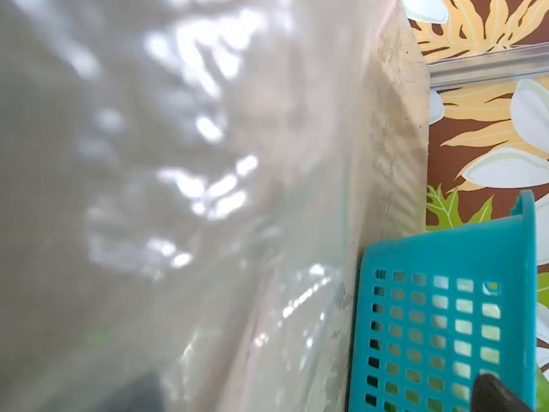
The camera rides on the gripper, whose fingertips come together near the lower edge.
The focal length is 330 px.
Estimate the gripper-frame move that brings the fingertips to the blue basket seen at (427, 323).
Right by 0.064 metres, down by 0.061 metres, forward by 0.085 metres.
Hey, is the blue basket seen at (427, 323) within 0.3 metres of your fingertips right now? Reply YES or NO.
YES.
